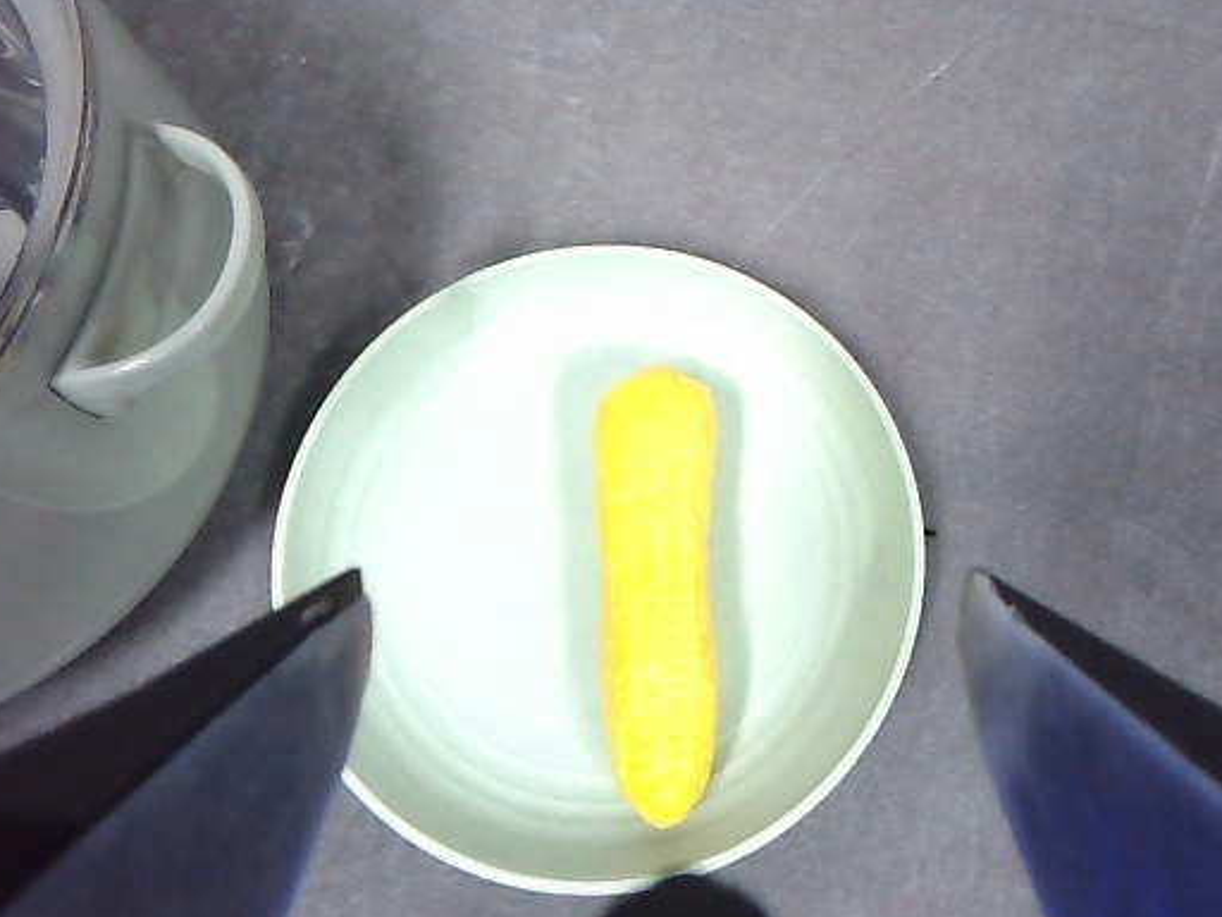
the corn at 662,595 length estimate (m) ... 0.14
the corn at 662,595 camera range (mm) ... 316
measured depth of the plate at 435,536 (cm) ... 36
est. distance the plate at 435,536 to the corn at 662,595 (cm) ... 9
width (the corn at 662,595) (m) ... 0.03
